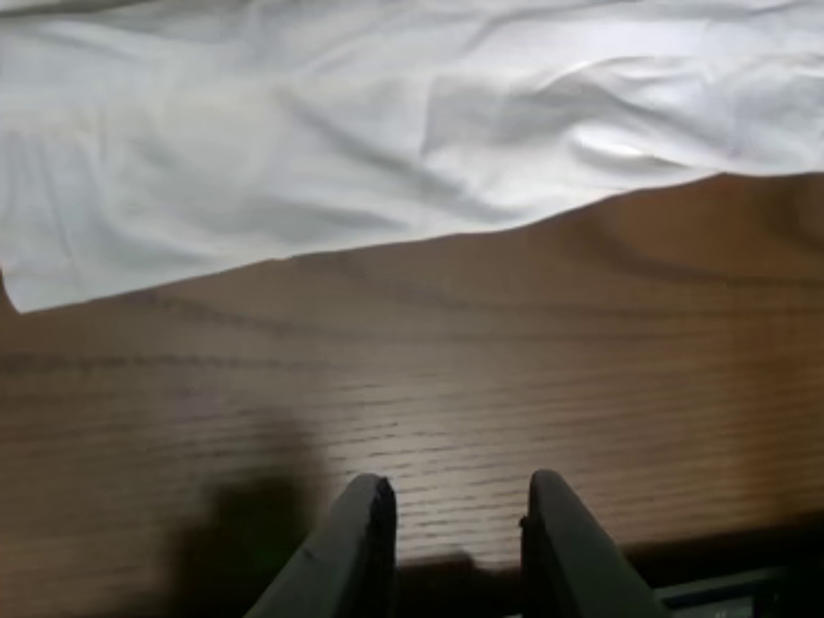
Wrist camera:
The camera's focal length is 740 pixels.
**How much further along its pointing direction must the tool tip go to reach the level of the white cloth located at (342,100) (millimetres)? Roughly is fine.**
202

**Tell me the sideways offset of the white cloth relative to the end effector. Give it in millimetres. Roughly is fine.**
left 37

